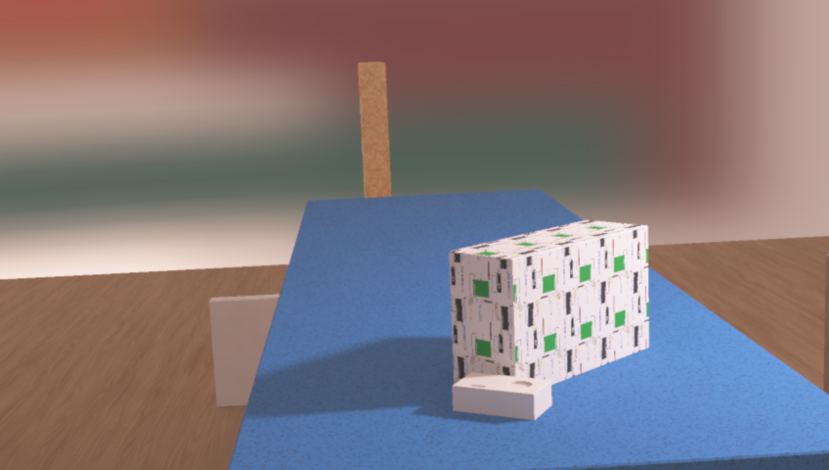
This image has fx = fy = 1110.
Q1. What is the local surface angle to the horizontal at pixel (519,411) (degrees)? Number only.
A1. 90

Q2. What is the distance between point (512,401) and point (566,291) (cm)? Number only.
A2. 17.0

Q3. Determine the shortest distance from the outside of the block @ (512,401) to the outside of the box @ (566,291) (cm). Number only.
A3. 0.7

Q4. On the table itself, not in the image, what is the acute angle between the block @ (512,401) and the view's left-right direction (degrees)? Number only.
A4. 27

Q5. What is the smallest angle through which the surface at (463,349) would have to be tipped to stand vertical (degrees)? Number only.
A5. 0

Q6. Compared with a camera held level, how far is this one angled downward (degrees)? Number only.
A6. 9

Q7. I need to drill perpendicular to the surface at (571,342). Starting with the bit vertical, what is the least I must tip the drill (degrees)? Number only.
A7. 90

